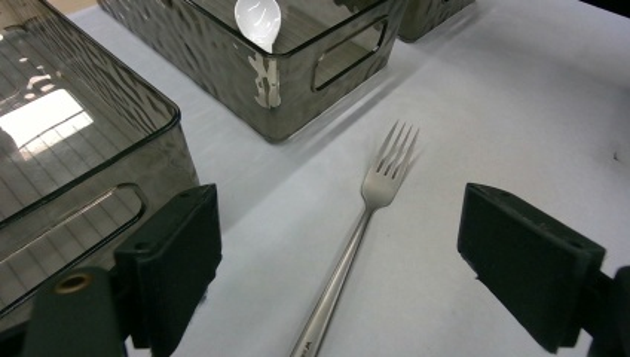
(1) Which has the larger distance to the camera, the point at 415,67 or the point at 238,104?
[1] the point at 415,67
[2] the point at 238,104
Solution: [1]
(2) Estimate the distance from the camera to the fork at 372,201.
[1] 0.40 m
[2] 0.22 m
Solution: [2]
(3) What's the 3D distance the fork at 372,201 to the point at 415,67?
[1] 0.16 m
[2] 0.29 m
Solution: [1]
